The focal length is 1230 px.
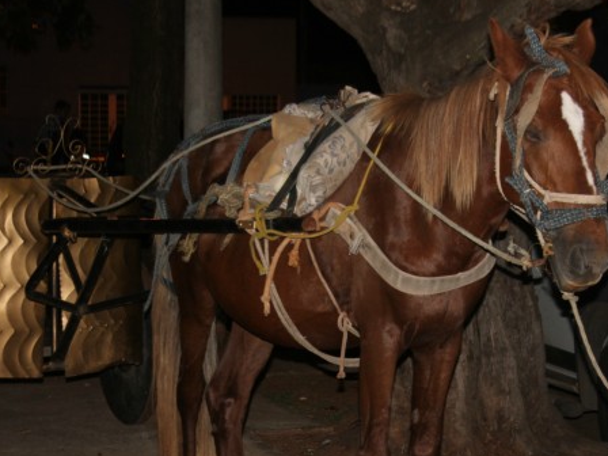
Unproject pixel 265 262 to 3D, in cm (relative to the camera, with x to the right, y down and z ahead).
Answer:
(-18, 16, 571)

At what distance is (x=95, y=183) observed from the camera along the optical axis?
7.46 metres

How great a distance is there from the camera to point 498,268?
6998mm

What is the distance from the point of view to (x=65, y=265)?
743cm

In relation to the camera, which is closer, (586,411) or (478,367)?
(478,367)

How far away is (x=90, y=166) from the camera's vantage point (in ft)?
25.6

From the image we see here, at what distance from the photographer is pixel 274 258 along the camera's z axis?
18.5 ft

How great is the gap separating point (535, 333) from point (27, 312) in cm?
305

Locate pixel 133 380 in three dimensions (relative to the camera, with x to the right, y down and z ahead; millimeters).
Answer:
(-1104, 990, 7989)

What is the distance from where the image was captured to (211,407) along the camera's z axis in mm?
6614

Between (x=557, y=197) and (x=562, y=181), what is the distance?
0.07 metres

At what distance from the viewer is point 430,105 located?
5357mm

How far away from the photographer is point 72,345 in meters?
7.33

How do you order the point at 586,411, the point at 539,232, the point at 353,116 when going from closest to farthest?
the point at 539,232
the point at 353,116
the point at 586,411

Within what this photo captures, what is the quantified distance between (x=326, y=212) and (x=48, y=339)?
2.84m

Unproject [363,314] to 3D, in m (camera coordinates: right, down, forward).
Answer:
(0.25, 0.37, 5.32)

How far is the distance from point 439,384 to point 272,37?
33844mm

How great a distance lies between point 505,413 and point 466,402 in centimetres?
26

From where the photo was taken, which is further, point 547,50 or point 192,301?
point 192,301

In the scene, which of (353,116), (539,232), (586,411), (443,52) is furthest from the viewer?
(586,411)

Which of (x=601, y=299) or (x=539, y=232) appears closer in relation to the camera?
(x=539, y=232)

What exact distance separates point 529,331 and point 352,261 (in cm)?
241

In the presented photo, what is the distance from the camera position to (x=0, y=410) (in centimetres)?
864
